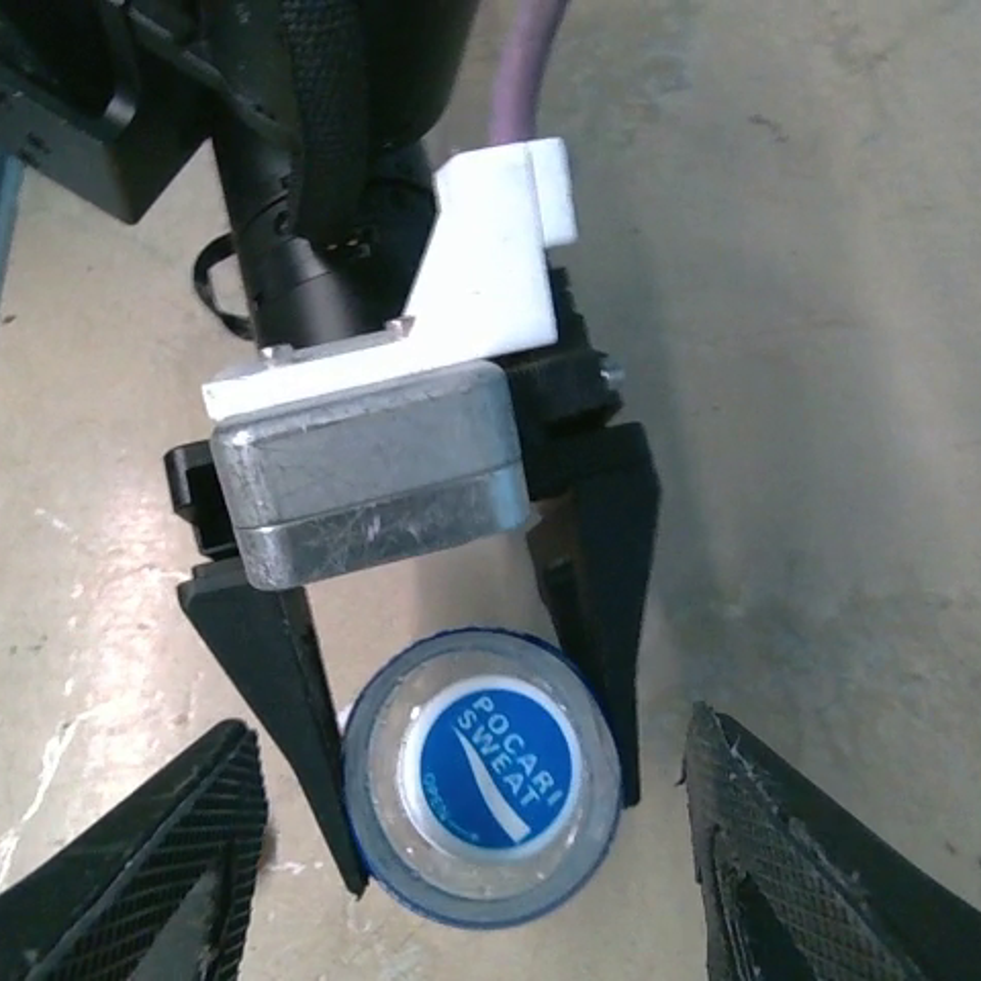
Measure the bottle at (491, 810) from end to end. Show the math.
True size ≈ 5.7 cm
Edge pixels: (428, 640), (532, 918)
Size in the image = sqrt((532 - 428)^2 + (918 - 640)^2) = 297 px
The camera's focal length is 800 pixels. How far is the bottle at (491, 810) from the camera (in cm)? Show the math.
Distance = focal length * true size / size in the image = 800 * 5.7 / 297 = 15.4 cm
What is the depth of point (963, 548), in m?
0.311
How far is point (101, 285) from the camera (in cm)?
36.4
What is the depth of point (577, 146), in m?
0.390
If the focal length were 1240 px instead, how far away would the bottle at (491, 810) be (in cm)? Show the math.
Distance = focal length * true size / size in the image = 1240 * 5.7 / 297 = 23.8 cm
